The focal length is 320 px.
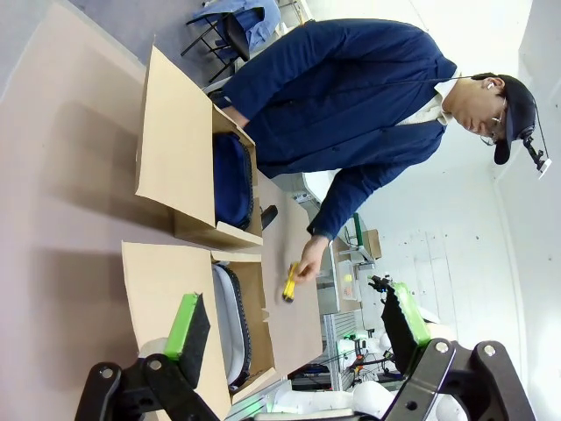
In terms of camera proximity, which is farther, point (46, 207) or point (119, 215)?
point (119, 215)

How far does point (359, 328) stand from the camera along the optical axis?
2.93 m

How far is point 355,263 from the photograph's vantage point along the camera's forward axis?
8.376 ft

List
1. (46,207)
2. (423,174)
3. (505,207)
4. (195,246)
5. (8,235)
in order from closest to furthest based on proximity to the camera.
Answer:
(8,235) < (46,207) < (195,246) < (505,207) < (423,174)

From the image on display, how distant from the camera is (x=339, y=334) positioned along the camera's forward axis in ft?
6.97

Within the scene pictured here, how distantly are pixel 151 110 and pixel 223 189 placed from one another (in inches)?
10.70

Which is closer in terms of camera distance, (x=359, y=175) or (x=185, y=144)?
(x=185, y=144)

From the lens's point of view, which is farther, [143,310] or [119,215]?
[119,215]

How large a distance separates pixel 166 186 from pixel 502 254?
3.73 meters

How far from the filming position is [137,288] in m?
0.28

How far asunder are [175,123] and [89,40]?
205 millimetres

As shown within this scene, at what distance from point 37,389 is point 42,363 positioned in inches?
1.26

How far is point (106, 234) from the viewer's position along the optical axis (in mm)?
382

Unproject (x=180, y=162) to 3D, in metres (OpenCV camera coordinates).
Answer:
(-0.139, -0.073, 0.422)

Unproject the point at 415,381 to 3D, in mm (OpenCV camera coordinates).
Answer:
(38, 47, 76)

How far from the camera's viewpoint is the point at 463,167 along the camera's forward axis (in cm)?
338.0

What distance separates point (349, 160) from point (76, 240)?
0.74 metres

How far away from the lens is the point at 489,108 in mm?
666

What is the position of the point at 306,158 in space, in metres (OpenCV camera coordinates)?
(0.074, -0.163, 0.905)

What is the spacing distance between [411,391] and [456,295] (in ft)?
11.92

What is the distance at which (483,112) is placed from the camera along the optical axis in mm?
681

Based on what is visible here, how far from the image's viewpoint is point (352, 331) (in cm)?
252.8

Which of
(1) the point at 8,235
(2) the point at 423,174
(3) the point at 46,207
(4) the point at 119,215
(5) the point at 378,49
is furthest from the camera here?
(2) the point at 423,174
